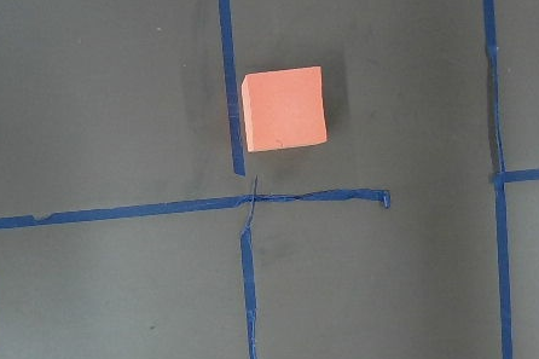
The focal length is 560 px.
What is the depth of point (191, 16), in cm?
50.2
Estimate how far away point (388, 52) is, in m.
0.508
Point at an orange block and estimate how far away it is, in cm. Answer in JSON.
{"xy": [282, 99], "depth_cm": 45.2}
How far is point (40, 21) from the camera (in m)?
0.499
